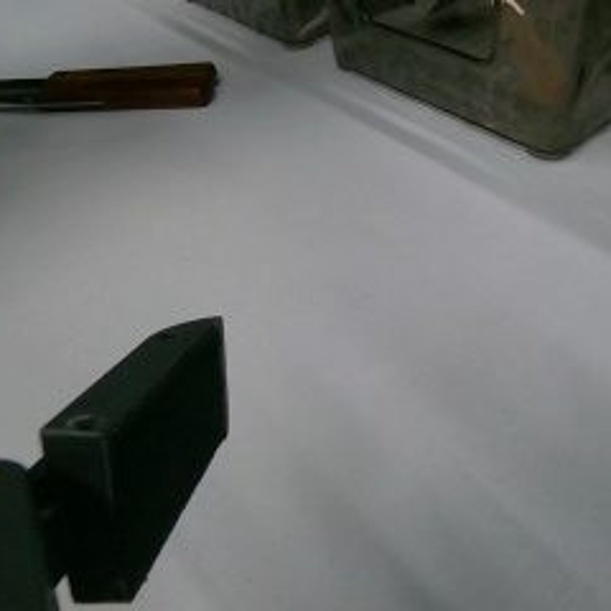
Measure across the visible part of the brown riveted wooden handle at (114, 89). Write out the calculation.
True size ≈ 9.8 cm
Edge pixels: (39, 95), (214, 83)
Size in pixels = √((214 − 39)² + (95 − 83)²) = 175 px
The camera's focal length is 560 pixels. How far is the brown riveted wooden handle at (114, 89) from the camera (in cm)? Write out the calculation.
Distance from the camera = focal length × true size ÷ size in pixels = 560 × 9.8 ÷ 175 = 31.4 cm
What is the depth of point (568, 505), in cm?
13.0
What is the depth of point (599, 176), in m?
0.213
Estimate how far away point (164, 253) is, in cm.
21.0
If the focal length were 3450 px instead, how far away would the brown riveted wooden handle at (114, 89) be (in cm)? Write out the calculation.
Distance from the camera = focal length × true size ÷ size in pixels = 3450 × 9.8 ÷ 175 = 193.2 cm
